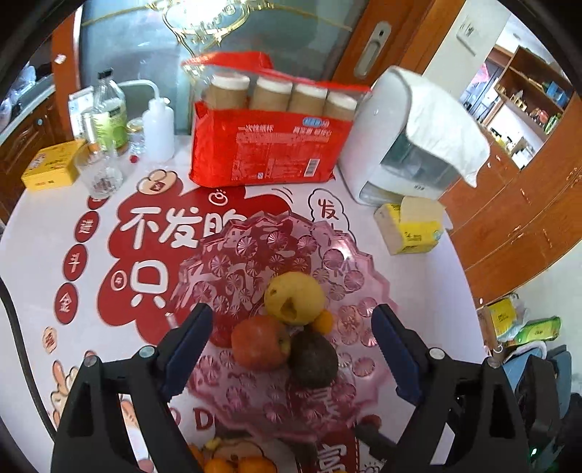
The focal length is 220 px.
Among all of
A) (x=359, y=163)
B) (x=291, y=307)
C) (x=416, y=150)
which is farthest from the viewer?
(x=359, y=163)

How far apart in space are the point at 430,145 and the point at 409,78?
0.399 feet

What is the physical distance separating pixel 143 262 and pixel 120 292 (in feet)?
0.184

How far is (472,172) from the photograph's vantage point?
0.355 metres

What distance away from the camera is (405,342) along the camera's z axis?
0.078 metres

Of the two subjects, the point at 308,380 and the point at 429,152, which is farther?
the point at 429,152

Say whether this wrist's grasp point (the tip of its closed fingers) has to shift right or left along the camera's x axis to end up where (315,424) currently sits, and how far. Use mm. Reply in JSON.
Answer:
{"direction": "right", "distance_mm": 27}

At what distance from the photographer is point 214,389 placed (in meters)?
0.174

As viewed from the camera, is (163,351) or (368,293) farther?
(368,293)

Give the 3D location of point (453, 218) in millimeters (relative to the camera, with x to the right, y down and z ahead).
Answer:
(1431, -249, 1564)

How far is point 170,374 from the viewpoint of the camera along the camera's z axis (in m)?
0.064

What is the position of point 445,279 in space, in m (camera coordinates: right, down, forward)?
(0.370, 0.078, 0.436)

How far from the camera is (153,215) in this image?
0.310 m

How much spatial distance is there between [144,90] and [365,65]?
46.6 cm

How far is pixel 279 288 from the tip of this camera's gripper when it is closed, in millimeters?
131

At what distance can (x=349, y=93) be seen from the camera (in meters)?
0.318

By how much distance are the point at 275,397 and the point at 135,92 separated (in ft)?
1.844

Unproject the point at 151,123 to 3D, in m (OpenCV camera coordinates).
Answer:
(-0.244, -0.218, 0.296)

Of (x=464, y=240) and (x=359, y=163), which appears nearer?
(x=359, y=163)

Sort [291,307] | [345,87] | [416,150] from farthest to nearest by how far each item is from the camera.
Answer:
[416,150], [345,87], [291,307]

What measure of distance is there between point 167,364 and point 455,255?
0.669 m

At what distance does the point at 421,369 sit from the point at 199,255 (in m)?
0.229

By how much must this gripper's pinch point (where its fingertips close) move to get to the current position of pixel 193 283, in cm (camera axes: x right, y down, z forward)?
(-10.4, 0.5, 9.4)

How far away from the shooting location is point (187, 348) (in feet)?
0.266

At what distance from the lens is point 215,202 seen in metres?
0.359

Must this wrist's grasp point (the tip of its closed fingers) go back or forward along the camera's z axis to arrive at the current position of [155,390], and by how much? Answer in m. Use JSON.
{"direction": "back", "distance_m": 0.079}

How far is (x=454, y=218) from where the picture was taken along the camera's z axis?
155.4 centimetres
